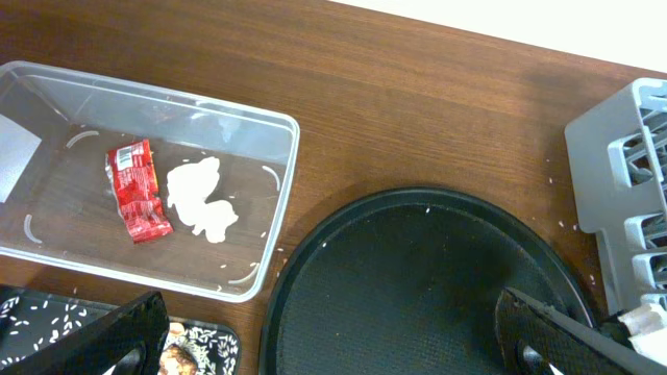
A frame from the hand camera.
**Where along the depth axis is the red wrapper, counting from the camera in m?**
About 0.392 metres from the camera.

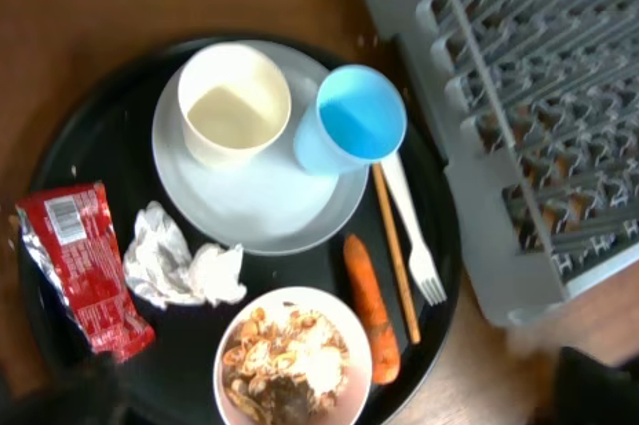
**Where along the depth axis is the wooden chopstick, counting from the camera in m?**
About 0.420 metres from the camera.

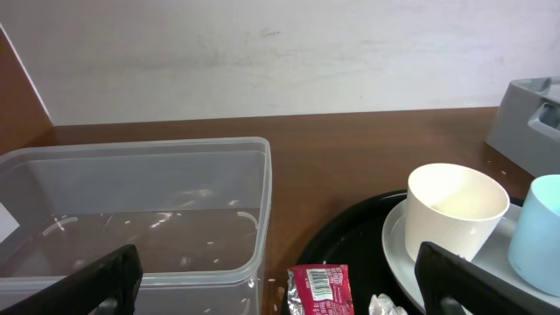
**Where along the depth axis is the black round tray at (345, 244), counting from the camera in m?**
About 0.311 metres from the camera.

